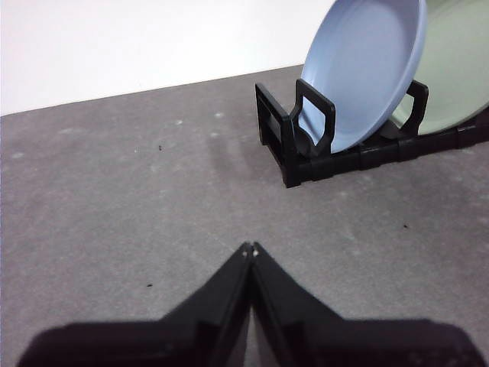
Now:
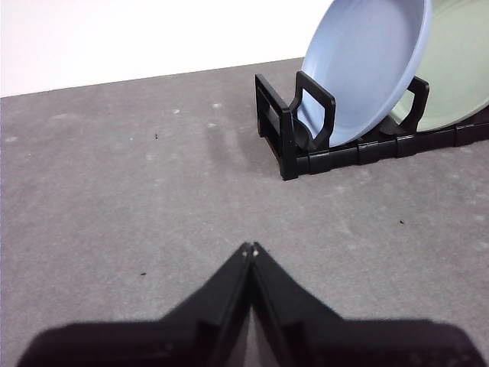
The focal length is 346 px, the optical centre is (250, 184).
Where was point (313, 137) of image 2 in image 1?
[315, 143]
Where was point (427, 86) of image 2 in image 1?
[426, 90]
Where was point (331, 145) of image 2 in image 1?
[332, 151]
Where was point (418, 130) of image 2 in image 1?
[419, 133]
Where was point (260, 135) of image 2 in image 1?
[263, 143]
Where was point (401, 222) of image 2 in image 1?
[405, 226]
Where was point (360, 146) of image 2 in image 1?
[361, 151]
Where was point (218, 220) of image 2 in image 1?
[223, 229]
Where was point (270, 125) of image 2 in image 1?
[271, 133]
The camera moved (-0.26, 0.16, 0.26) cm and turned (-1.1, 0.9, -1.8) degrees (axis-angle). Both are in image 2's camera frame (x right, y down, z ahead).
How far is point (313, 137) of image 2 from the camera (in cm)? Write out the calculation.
Same point in image 1: (315, 143)
Lens distortion: small
Without the rotation = (315, 143) rotated by (1.1, -0.9, 1.8) degrees = (311, 138)
Shift in x = 311 − 313 = -2 px, too small to triangulate
Depth by eye ≈ 39.8 cm
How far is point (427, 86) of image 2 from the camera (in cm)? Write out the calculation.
Same point in image 1: (426, 90)
Lens distortion: small
Without the rotation = (426, 90) rotated by (1.1, -0.9, 1.8) degrees = (423, 89)
Shift in x = 423 − 427 = -4 px, too small to triangulate
Depth by eye ≈ 35.2 cm
